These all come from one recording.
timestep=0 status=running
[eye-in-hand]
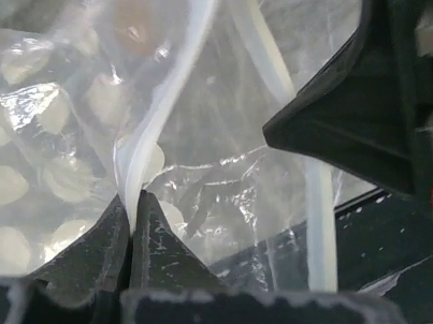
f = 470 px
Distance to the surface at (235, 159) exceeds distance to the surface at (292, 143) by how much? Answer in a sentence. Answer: Along the optical axis, the surface at (235, 159) is offset behind the surface at (292, 143) by 0.15 m.
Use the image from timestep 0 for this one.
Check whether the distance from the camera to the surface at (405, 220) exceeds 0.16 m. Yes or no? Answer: yes
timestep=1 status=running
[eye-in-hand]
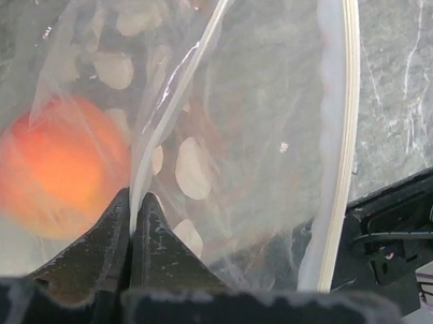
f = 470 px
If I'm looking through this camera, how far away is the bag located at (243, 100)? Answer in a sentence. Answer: The distance from the camera to the bag located at (243, 100) comes out to 0.40 m.
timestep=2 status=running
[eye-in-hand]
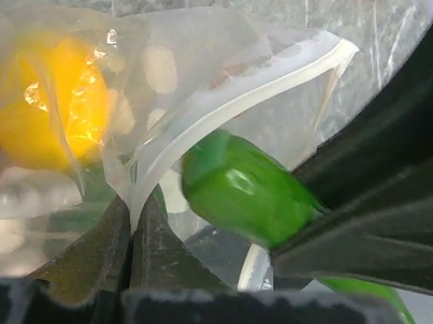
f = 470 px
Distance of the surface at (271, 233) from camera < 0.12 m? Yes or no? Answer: no
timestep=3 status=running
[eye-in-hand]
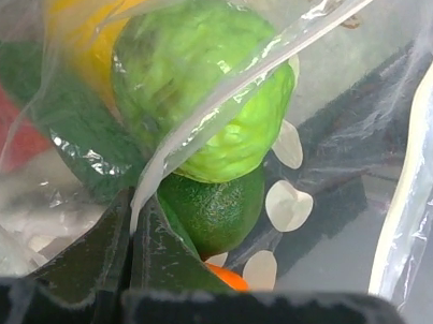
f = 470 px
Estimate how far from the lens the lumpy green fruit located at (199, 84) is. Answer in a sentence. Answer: The lumpy green fruit located at (199, 84) lies at roughly 0.15 m from the camera.
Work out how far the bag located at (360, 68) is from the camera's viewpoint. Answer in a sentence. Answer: The picture puts the bag located at (360, 68) at a depth of 0.47 m.
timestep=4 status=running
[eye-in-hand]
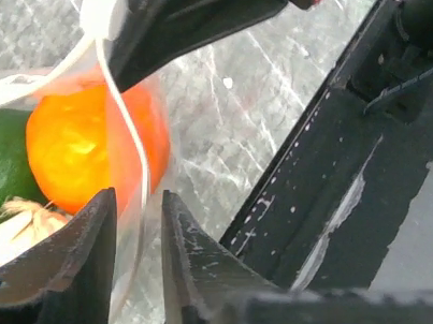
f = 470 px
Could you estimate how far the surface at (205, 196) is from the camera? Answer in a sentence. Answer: From the look of it, the surface at (205, 196) is 0.40 m from the camera.
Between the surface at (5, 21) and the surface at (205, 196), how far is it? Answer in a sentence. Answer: From the surface at (205, 196) to the surface at (5, 21) it is 0.25 m.
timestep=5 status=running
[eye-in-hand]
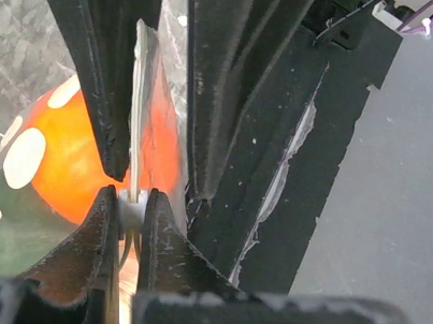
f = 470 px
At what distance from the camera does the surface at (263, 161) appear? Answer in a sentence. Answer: The surface at (263, 161) is at a depth of 0.43 m.
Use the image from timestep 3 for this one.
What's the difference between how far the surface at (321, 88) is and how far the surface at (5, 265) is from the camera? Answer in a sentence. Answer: The depth of the surface at (321, 88) exceeds that of the surface at (5, 265) by 0.14 m.
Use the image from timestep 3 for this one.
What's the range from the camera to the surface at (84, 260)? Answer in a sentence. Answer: The camera depth at the surface at (84, 260) is 0.09 m.
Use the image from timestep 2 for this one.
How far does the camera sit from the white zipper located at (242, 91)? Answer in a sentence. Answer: The camera depth at the white zipper located at (242, 91) is 0.15 m.
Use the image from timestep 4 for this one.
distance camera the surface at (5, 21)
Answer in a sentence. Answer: In camera coordinates, the surface at (5, 21) has a depth of 0.41 m.
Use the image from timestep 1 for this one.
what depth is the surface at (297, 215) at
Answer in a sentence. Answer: The picture puts the surface at (297, 215) at a depth of 0.43 m.
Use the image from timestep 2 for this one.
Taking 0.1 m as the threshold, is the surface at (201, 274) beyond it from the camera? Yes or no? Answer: no
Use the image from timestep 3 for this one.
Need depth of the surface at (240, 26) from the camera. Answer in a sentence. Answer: The picture puts the surface at (240, 26) at a depth of 0.15 m.
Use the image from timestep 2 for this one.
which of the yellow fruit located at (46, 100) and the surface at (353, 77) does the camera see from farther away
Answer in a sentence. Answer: Between the yellow fruit located at (46, 100) and the surface at (353, 77), the more distant from the lens is the surface at (353, 77).
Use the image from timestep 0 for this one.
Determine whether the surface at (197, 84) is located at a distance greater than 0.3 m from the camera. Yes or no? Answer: yes
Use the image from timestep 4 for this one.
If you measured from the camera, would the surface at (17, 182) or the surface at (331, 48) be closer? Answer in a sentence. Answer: Between the surface at (17, 182) and the surface at (331, 48), the lens is nearest to the surface at (17, 182).
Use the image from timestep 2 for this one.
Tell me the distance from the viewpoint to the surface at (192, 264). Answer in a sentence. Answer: In camera coordinates, the surface at (192, 264) has a depth of 0.09 m.
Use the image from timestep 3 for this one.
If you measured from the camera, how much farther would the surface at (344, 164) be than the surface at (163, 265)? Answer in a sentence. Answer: The depth of the surface at (344, 164) minus the depth of the surface at (163, 265) comes out to 0.40 m.
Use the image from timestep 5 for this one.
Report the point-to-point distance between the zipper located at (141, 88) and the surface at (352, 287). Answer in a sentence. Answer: The distance of the zipper located at (141, 88) from the surface at (352, 287) is about 0.37 m.
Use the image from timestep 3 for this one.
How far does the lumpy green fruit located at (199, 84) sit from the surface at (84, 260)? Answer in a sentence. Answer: Measured point to point, the surface at (84, 260) and the lumpy green fruit located at (199, 84) are 0.08 m apart.
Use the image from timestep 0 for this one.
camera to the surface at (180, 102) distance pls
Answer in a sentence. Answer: From the lens, the surface at (180, 102) is about 0.36 m away.
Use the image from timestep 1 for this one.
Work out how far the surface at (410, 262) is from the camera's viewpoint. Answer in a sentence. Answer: Along the camera's viewing axis, the surface at (410, 262) is 0.48 m out.
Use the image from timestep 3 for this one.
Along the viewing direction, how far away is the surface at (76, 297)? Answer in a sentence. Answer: Looking through the camera, the surface at (76, 297) is about 0.07 m away.
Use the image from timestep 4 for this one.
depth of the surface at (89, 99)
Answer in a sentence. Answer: The surface at (89, 99) appears at a camera distance of 0.22 m.
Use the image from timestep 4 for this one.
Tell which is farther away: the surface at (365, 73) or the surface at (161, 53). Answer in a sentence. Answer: Comparing the surface at (161, 53) and the surface at (365, 73), the more distant object is the surface at (365, 73).
